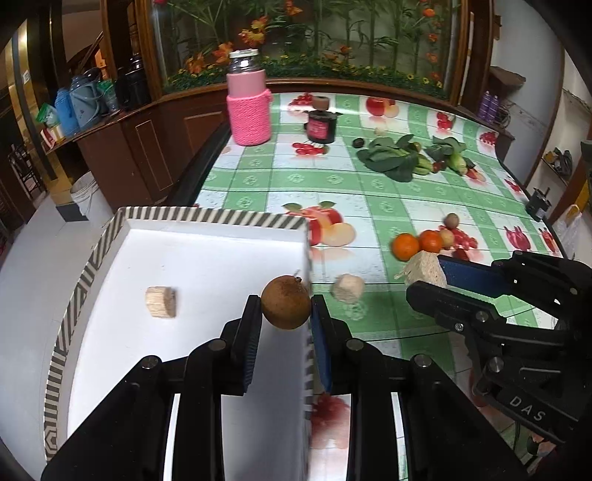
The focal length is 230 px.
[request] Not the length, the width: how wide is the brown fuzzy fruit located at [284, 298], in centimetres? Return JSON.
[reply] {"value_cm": 2.4}
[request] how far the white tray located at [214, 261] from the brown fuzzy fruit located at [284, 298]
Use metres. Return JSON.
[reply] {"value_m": 0.137}
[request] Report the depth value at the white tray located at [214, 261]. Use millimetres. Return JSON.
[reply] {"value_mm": 223}
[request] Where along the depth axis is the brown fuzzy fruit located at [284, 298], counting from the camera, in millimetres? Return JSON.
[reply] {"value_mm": 106}
